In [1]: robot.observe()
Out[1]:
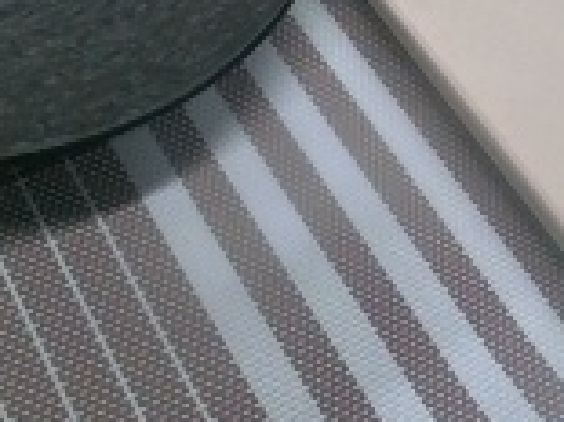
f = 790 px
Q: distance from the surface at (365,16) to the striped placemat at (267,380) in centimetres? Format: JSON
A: {"result_cm": 11.8}
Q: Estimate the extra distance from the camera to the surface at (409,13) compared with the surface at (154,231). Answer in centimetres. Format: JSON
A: {"result_cm": 4.3}
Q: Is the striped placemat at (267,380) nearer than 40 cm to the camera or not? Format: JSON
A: {"result": true}
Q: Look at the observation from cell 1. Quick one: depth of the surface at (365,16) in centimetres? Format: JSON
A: {"result_cm": 24.1}
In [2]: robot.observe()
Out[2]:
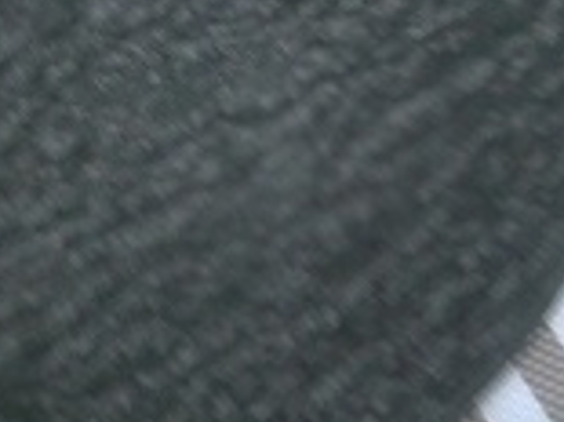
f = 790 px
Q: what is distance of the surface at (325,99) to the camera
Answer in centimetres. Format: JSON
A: {"result_cm": 15.2}
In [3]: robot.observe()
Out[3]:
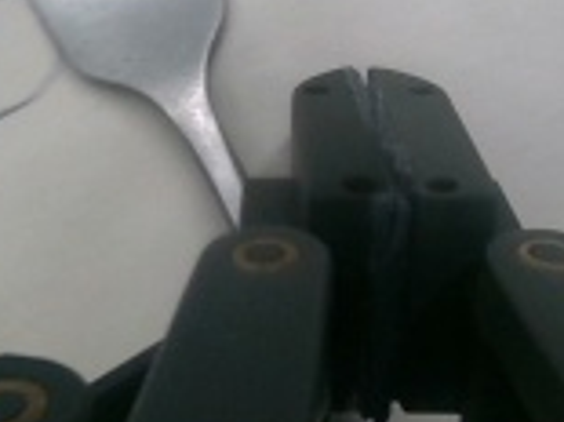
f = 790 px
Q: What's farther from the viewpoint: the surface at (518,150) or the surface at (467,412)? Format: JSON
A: {"result": "surface at (518,150)"}
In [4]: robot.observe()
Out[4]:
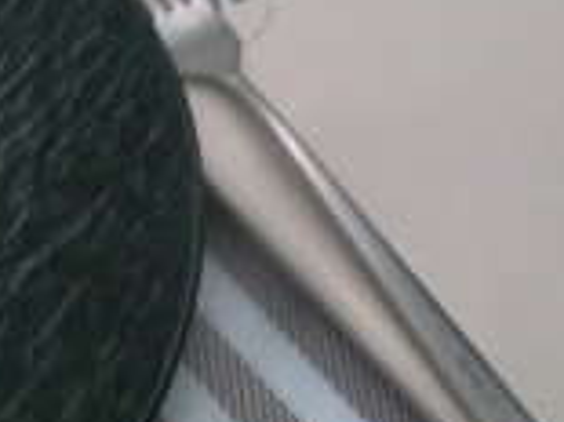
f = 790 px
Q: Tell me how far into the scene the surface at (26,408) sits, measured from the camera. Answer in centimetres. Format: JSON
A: {"result_cm": 15.1}
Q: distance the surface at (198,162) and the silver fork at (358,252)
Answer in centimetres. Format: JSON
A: {"result_cm": 4.7}
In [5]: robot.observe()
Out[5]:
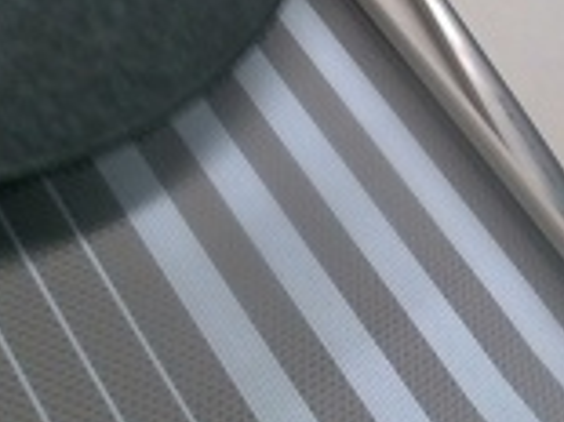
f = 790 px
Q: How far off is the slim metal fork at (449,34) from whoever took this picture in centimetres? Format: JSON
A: {"result_cm": 23.0}
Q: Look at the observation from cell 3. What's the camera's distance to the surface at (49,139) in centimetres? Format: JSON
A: {"result_cm": 10.6}
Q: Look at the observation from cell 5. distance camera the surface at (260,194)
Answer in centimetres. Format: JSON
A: {"result_cm": 19.7}
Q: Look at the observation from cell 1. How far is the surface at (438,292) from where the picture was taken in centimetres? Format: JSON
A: {"result_cm": 20.0}
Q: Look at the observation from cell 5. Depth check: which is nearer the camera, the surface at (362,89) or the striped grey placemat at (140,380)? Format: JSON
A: {"result": "striped grey placemat at (140,380)"}
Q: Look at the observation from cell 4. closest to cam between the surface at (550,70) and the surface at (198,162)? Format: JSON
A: {"result": "surface at (198,162)"}
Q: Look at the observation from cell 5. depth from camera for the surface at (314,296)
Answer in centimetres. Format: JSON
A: {"result_cm": 18.7}
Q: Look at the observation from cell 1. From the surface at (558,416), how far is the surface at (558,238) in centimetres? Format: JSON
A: {"result_cm": 4.7}
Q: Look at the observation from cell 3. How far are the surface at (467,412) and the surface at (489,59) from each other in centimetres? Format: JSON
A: {"result_cm": 5.0}
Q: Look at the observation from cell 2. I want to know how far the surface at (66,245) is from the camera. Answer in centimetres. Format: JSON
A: {"result_cm": 13.9}
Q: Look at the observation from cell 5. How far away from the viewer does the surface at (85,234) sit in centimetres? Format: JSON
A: {"result_cm": 18.3}
